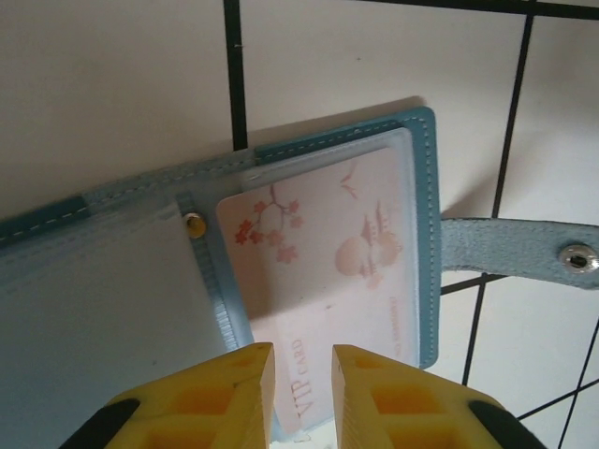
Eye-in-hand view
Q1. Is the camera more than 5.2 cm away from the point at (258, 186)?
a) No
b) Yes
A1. b)

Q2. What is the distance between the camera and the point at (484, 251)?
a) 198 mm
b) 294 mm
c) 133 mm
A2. c)

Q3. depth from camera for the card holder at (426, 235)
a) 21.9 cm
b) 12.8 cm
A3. b)

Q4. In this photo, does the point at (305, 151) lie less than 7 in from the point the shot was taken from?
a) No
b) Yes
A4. b)

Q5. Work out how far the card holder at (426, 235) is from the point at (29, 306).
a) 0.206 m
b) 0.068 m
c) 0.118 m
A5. c)

